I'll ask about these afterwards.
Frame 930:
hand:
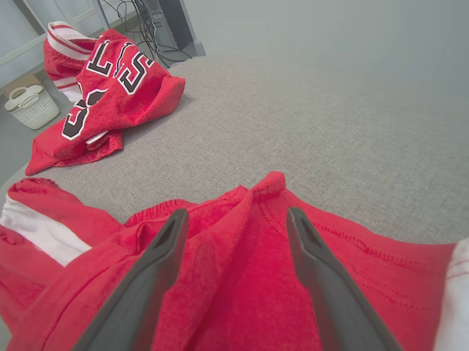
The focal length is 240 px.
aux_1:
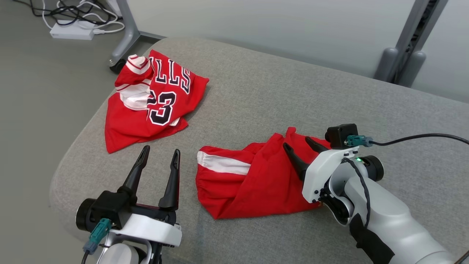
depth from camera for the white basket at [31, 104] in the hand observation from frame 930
Roughly 46.1 inches
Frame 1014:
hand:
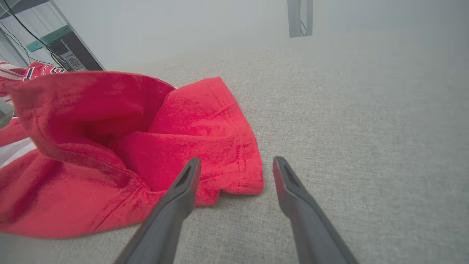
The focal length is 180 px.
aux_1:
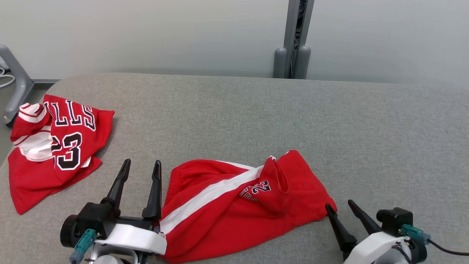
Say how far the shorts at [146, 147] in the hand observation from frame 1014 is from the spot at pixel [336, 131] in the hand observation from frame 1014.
Roughly 6.1 inches
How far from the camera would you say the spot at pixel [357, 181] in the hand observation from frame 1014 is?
Roughly 4.5 inches
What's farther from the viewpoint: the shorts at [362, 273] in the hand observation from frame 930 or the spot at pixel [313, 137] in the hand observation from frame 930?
The spot at pixel [313, 137] in the hand observation from frame 930
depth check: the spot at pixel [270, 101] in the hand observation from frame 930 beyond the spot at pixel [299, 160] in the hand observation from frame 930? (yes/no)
Yes
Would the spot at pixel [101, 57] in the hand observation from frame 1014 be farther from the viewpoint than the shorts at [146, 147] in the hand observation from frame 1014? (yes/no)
Yes
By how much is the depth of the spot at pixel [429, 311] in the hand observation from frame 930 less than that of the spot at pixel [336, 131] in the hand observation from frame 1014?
1.4 inches
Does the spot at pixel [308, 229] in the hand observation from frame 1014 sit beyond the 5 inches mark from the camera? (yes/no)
No
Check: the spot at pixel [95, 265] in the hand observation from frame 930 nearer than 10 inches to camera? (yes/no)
Yes
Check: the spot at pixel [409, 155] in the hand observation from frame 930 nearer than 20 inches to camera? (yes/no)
Yes
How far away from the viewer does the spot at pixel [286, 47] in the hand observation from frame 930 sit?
Roughly 24.5 inches
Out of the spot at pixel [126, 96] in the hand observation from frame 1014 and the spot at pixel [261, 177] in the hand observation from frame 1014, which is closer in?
The spot at pixel [261, 177] in the hand observation from frame 1014
